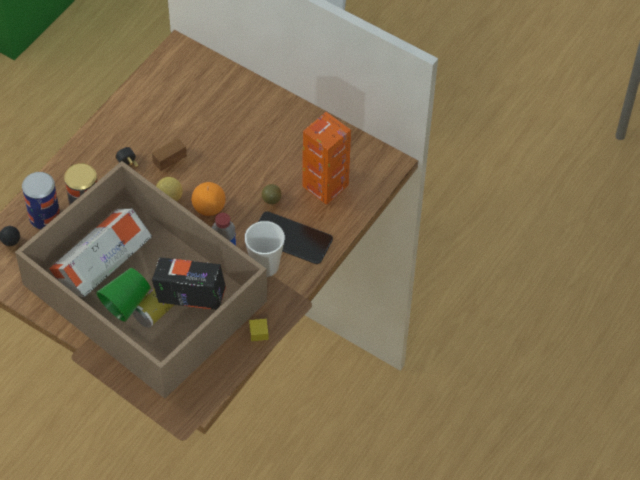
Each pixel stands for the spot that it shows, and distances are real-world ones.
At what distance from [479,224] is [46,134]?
1243mm

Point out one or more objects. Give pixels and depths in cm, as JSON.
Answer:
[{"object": "box", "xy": [326, 157], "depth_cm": 350.4}, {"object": "ball", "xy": [9, 235], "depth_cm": 353.6}]

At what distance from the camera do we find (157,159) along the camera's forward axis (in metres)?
3.657

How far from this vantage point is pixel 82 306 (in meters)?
3.352

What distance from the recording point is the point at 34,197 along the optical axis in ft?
11.462

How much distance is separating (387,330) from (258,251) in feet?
2.844

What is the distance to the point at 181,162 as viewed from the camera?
3.695 m

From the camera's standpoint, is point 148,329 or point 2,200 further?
point 2,200

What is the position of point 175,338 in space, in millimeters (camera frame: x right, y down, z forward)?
(-289, 197, 3447)

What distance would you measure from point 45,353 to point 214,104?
1021 millimetres

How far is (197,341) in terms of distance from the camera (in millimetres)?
3339

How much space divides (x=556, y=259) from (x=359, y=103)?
1.167 metres

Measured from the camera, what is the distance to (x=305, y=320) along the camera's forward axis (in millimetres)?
4533

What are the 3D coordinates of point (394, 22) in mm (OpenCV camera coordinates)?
(221, -645, 5115)

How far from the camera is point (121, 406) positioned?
14.377 feet

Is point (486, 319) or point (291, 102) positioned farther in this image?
point (486, 319)

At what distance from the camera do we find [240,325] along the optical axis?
136.40 inches

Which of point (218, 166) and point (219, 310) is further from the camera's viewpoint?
point (218, 166)
